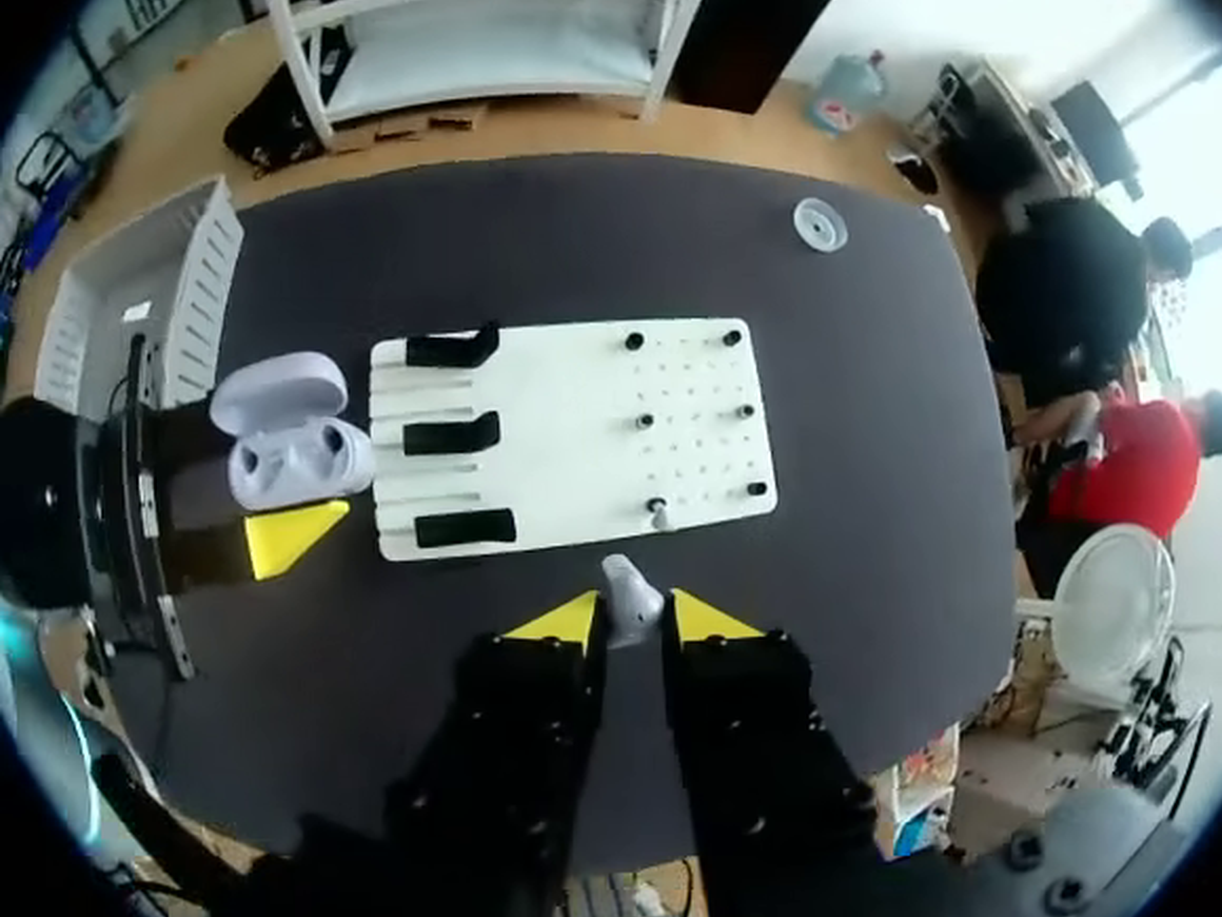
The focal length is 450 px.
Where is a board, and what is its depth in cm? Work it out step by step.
Pixel: (572, 437)
Edge pixels: (556, 322), (580, 544)
Apparent size = √((580 − 556)² + (544 − 322)²) = 223 px
Physical size ≈ 16.1 cm
Depth = focal length × physical size ÷ apparent size = 450 × 16.1 ÷ 223 = 32.5 cm
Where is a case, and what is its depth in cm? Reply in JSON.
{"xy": [298, 462], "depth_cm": 10.1}
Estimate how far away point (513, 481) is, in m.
0.294
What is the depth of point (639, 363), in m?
0.330
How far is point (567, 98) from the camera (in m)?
1.231
